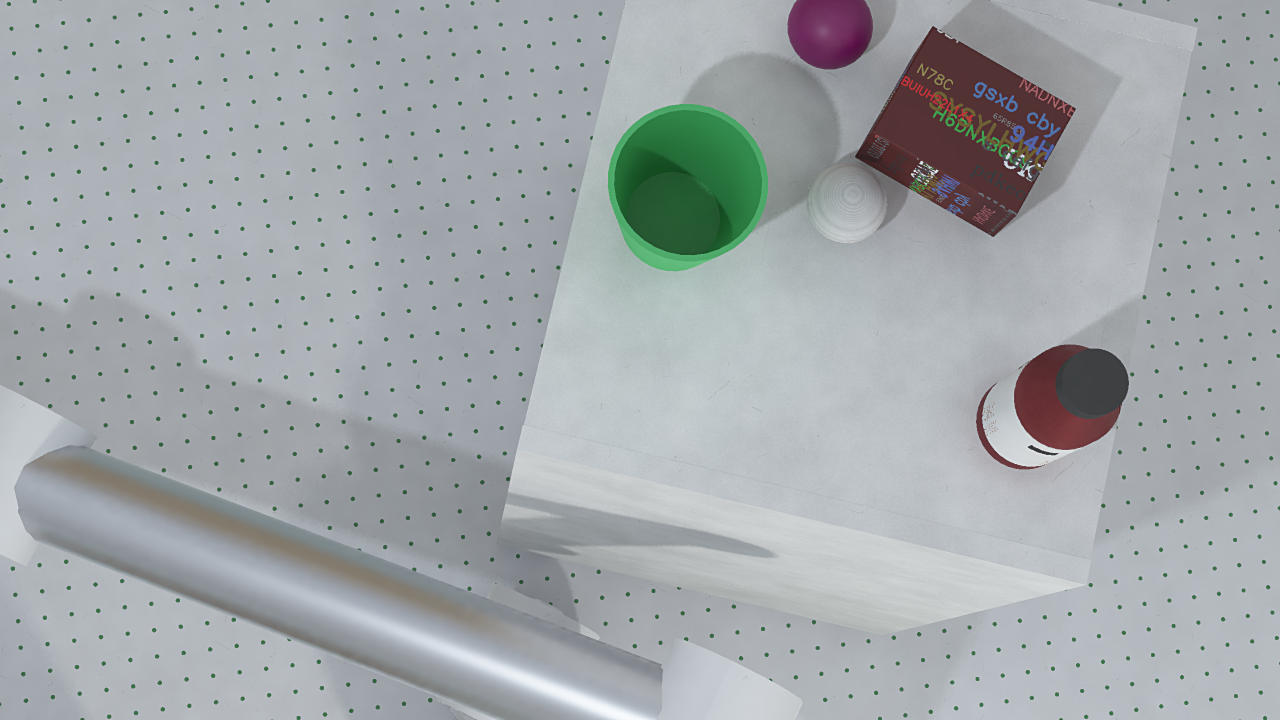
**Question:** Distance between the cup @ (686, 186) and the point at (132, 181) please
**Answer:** Approximately 2.3 feet

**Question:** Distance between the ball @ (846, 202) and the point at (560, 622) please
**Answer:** Approximately 1.8 feet

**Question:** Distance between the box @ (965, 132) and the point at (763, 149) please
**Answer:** Approximately 0.3 feet

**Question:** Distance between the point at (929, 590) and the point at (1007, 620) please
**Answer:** Approximately 1.4 feet

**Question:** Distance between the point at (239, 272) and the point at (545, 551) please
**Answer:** Approximately 1.0 feet

